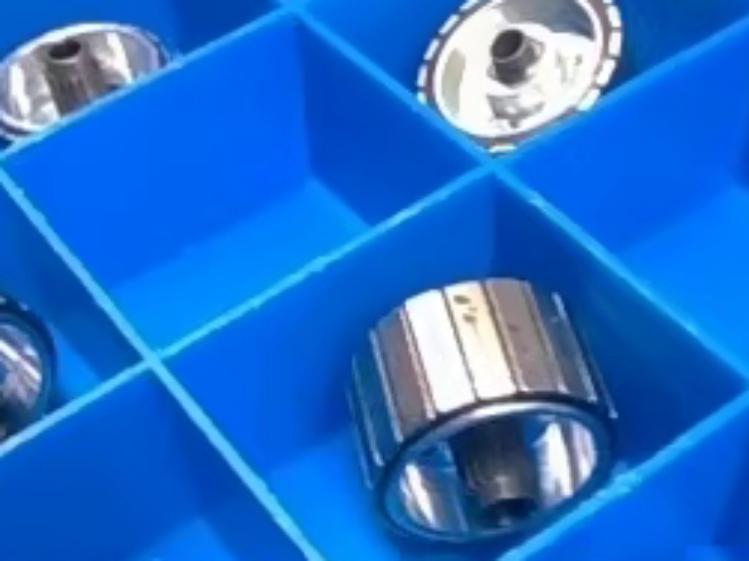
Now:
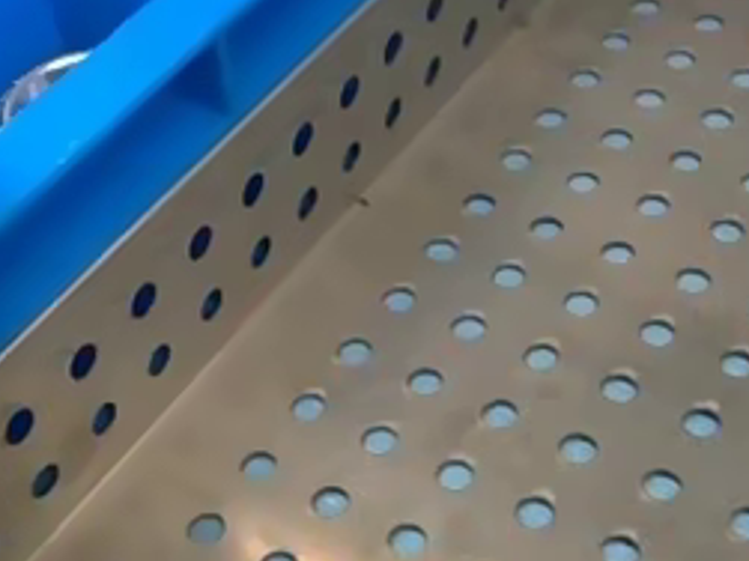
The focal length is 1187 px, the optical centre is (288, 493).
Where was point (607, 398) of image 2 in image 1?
out of view
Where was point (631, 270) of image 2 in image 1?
out of view
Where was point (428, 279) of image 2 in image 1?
out of view
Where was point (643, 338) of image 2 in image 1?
out of view
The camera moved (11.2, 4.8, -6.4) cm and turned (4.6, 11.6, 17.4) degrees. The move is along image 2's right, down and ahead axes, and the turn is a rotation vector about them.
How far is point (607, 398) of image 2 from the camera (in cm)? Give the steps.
In image 1: out of view, so can't triangulate
Estimated depth: about 23.1 cm
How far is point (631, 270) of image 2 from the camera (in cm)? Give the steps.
In image 1: out of view, so can't triangulate
Estimated depth: about 24.8 cm
